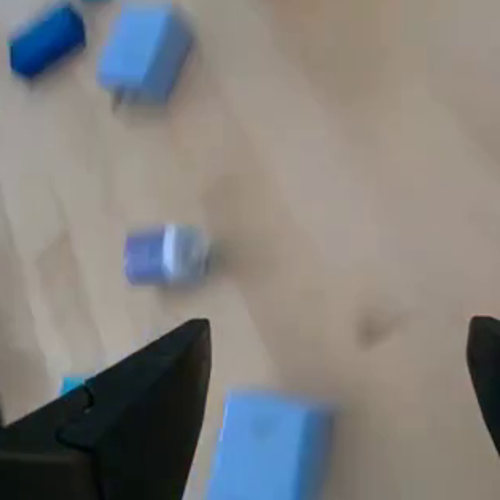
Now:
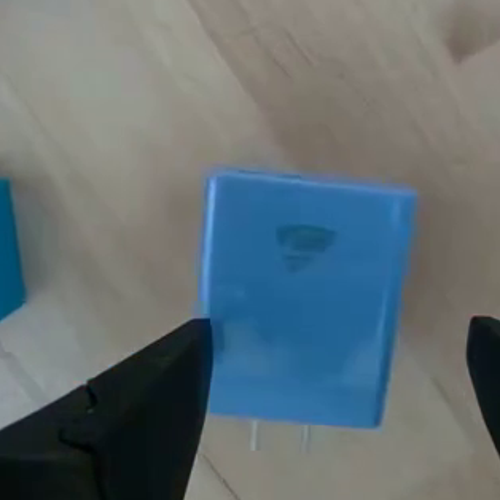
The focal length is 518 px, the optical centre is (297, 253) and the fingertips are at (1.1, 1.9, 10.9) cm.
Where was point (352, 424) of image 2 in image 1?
out of view
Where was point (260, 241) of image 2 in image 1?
[245, 428]
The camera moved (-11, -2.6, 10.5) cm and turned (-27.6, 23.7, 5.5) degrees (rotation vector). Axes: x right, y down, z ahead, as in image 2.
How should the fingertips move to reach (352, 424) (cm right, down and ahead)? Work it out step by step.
Match in image 1: out of view, so can't triangulate
Depth by eye: about 11.2 cm
Right of the camera = (x - centre x) * depth / focal length = (352 - 297) * 11.2 / 518 = 1.2 cm
Down from the camera = (y - centre y) * depth / focal length = (424 - 253) * 11.2 / 518 = 3.7 cm
From the fingertips = (right, down, depth) - fingertips = (1.2, 3.7, 11.2) - (1.1, 1.9, 10.9) = (0.1, 1.8, 0.3) cm
Between the fingers? no
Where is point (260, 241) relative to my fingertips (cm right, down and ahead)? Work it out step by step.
Match in image 1: (245, 428)
Lens distortion: small
Without the rotation = (245, 428) rotated by (27.6, -23.7, -5.5) degrees = (16, 190)
Disparity in x = 16 - 260 = -244 px
Pixels from centre = 16 - 297 = -281 px
Depth = (focal length * move right - pixels from centre * move ahead) / disparity = (518 * (-11) - (-281) * 10.5) / (-244) = (-5698 - (-2950.5)) / (-244) = -2747.5 / (-244) = 11.3 cm
Right of the camera = (x - centre x) * depth / focal length = (260 - 297) * 11.3 / 518 = -0.8 cm
Down from the camera = (y - centre y) * depth / focal length = (241 - 253) * 11.3 / 518 = -0.3 cm
From the fingertips = (right, down, depth) - fingertips = (-0.8, -0.3, 11.3) - (1.1, 1.9, 10.9) = (-1.9, -2.2, 0.4) cm
Between the fingers? no
